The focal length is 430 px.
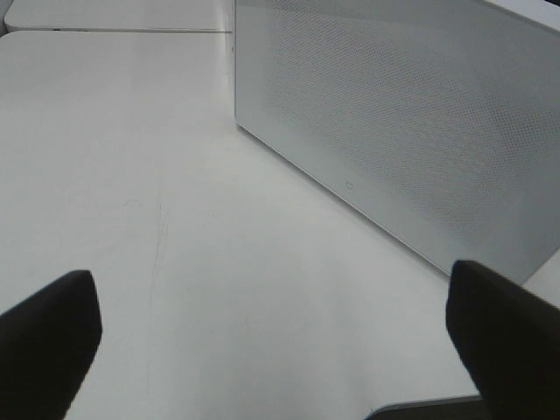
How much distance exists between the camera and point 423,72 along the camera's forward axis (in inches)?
12.84

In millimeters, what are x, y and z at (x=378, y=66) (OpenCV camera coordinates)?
(82, -101, 353)

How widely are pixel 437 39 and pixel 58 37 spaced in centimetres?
60.1

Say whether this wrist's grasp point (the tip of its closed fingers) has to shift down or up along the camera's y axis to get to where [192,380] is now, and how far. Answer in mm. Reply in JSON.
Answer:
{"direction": "down", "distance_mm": 123}

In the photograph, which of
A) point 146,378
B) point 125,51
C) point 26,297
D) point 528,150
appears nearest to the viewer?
point 528,150

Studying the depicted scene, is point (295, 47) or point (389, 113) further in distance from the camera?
point (295, 47)

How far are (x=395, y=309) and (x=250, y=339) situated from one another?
5.46 inches

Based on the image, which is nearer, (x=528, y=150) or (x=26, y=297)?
(x=528, y=150)

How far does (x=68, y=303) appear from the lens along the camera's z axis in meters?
0.10

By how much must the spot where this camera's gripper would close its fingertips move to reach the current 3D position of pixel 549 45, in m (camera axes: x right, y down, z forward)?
(0.160, -0.117, 0.136)

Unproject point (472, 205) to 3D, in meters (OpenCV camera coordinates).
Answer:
(0.160, 0.012, 0.357)

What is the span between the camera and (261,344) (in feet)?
1.24

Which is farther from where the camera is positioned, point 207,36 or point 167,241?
point 207,36

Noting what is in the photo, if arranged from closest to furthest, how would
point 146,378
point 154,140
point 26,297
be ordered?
point 146,378
point 26,297
point 154,140

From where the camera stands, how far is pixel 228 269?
425mm

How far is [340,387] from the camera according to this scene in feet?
1.18

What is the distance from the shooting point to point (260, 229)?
46.0 centimetres

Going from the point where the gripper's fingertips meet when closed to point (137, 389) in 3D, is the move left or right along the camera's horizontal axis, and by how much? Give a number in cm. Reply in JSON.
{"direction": "left", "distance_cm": 11.2}

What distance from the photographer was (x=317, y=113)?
43.6cm

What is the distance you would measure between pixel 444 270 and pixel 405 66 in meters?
0.21

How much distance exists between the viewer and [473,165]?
33.6 centimetres

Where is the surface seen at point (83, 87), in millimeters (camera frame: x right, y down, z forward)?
(-267, -141, 598)

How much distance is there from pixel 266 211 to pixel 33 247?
234 millimetres

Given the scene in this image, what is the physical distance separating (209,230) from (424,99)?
248 mm

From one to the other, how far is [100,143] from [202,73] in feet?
0.63

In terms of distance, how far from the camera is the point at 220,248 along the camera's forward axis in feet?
1.45

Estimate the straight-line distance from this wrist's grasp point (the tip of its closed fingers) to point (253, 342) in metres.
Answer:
0.28
